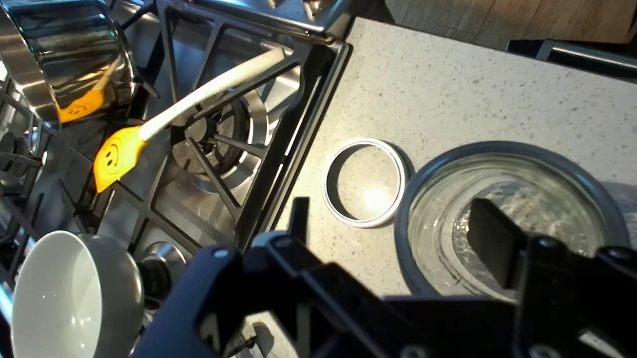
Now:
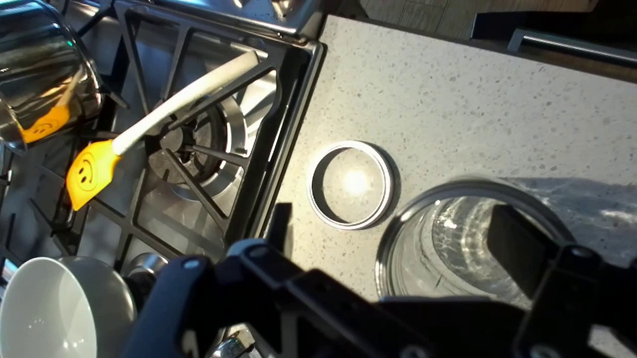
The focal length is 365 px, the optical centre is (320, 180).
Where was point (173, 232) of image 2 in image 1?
[188, 223]
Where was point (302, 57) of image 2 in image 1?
[327, 55]
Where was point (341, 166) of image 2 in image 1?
[357, 164]
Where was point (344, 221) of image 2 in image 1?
[355, 218]
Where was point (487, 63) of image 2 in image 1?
[512, 67]
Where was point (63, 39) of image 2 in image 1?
[106, 28]
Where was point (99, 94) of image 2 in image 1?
[133, 83]
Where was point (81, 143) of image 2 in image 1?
[112, 130]
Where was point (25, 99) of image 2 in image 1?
[65, 80]
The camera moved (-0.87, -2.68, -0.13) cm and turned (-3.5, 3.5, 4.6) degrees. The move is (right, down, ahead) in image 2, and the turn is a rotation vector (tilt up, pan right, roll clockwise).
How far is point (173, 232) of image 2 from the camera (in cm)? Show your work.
Same point in image 1: (188, 223)
Lens distortion: small
Without the rotation = (188, 223) rotated by (3.5, -3.5, -4.6) degrees = (166, 213)
Shift in y = 213 − 232 = -19 px
Pixels from centre = 213 − 180 = 33 px
Depth = (focal length × move down − pixels from centre × move ahead) ÷ shift = (365 × (-2.68) − 33 × (-0.13)) ÷ (-19) = (-978.2 − (-4.29)) ÷ (-19) = -973.91 ÷ (-19) = 51.3 cm
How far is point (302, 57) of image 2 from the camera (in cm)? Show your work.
Same point in image 1: (327, 55)
Lens distortion: small
Without the rotation = (327, 55) rotated by (3.5, -3.5, -4.6) degrees = (293, 30)
Shift in y = 30 − 57 = -27 px
Pixels from centre = 30 − 180 = -150 px
Depth = (focal length × move down − pixels from centre × move ahead) ÷ shift = (365 × (-2.68) − (-150) × (-0.13)) ÷ (-27) = (-978.2 − 19.5) ÷ (-27) = -997.7 ÷ (-27) = 37.0 cm
